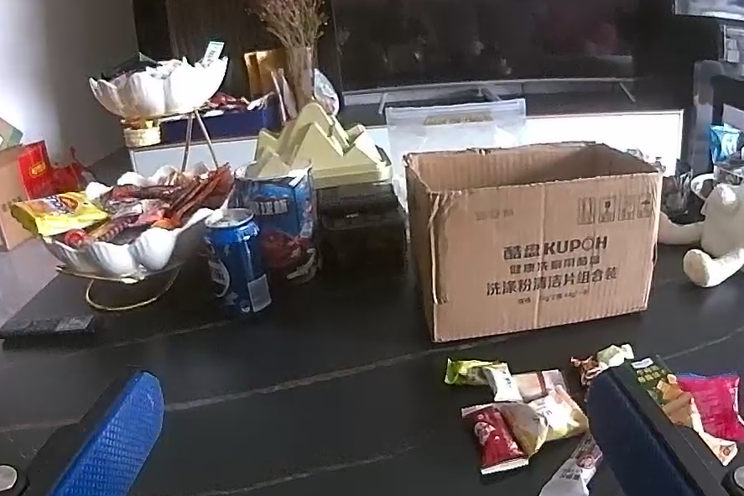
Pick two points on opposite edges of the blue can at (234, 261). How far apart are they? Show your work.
Physical size ~ 5.6 cm
Endpoints: (210, 266), (261, 257)
Apparent size = sqrt((261 - 210)**2 + (266 - 257)**2) = 52 px
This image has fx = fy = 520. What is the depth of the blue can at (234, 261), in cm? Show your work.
Depth = focal length * physical size / apparent size = 520 * 5.6 / 52 = 56.0 cm
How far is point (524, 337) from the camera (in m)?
0.480
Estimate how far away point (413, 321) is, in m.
0.529
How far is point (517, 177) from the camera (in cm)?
56.6
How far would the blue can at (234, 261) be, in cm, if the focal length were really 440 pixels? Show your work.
Depth = focal length * physical size / apparent size = 440 * 5.6 / 52 = 47.4 cm
